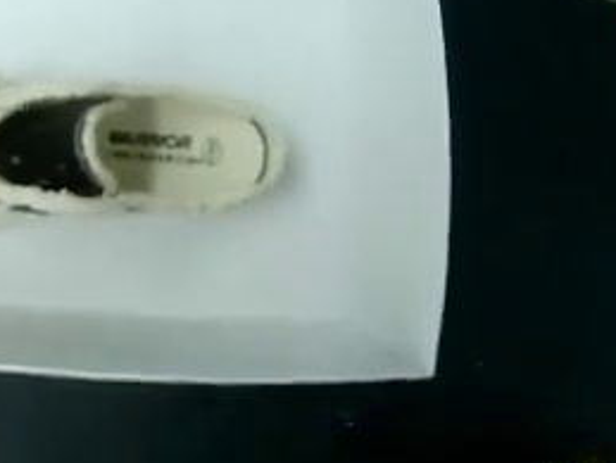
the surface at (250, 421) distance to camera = 34.3cm
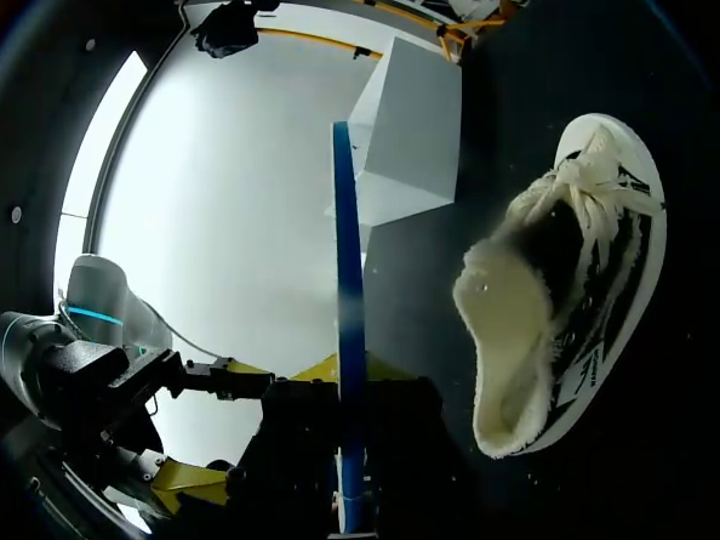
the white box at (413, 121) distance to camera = 32.1cm
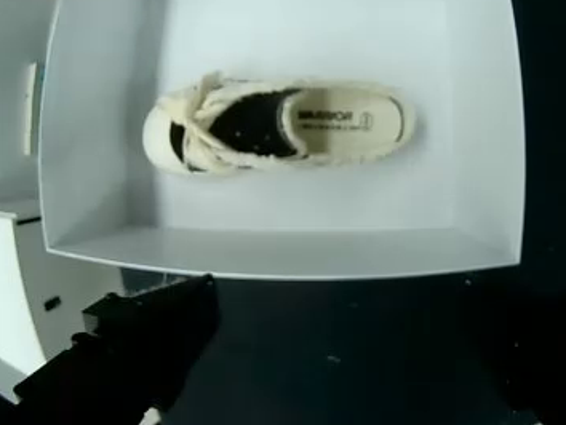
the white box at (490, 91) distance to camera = 21.6cm
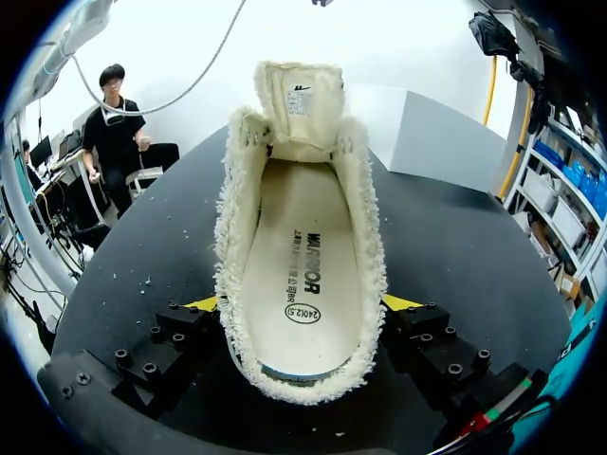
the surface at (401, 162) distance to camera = 29.3cm
